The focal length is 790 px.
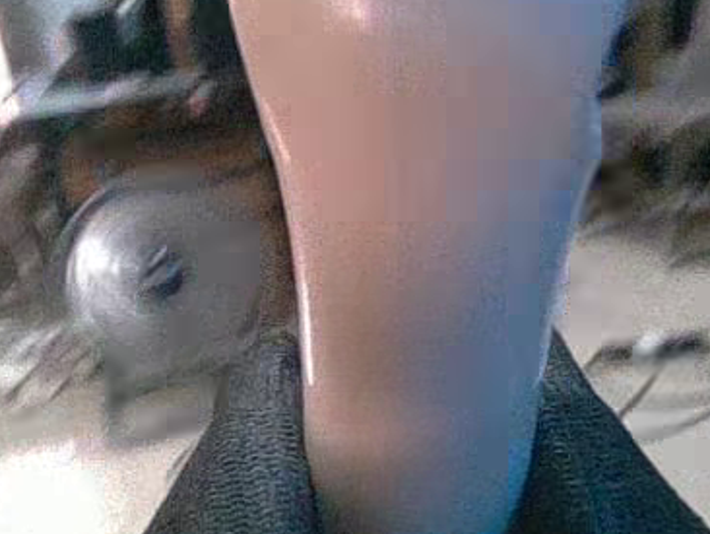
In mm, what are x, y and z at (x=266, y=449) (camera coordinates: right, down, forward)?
(-8, 16, 67)

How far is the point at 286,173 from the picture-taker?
61 millimetres

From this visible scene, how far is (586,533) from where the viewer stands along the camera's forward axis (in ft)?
0.207

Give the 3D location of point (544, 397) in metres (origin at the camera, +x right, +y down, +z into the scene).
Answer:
(0.017, 0.012, 0.071)

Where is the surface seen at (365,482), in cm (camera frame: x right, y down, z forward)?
(0.1, 1.8, 6.4)

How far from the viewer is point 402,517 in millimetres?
65

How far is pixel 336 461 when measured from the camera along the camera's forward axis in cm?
6.4

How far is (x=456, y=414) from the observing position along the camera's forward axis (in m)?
0.061

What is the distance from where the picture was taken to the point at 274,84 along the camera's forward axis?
0.201 ft

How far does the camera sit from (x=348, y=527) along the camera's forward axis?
66 mm

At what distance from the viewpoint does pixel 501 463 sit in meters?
0.064

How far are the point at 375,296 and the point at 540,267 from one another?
0.52 inches

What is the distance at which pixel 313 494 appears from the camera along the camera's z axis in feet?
0.213
